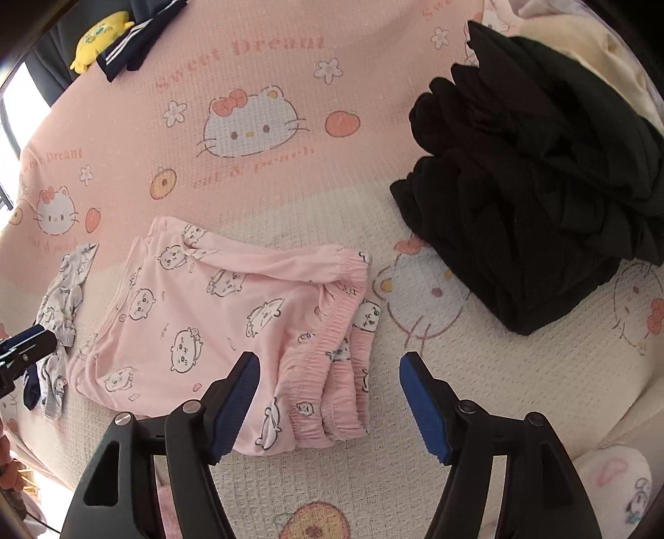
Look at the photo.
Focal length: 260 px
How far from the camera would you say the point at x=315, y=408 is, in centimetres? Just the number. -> 14.2
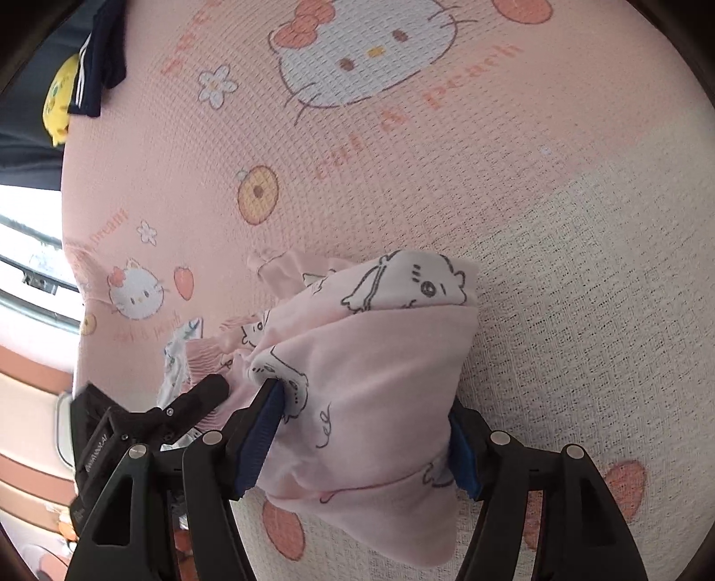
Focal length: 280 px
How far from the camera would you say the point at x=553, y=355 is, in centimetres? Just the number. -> 9.4
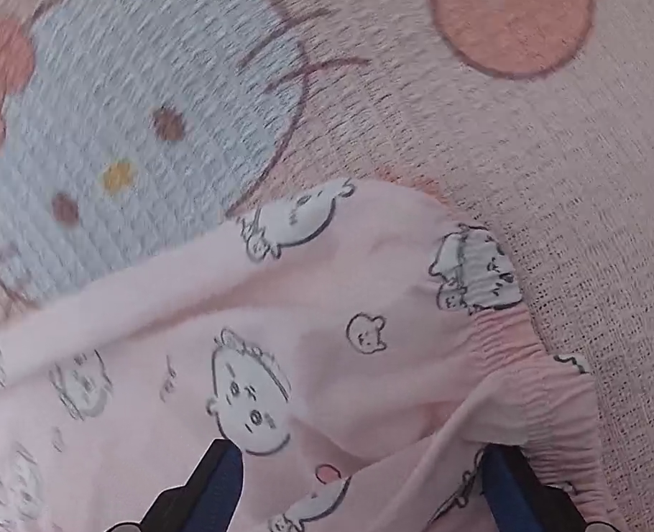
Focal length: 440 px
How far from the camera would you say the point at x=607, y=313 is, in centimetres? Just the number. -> 10.7
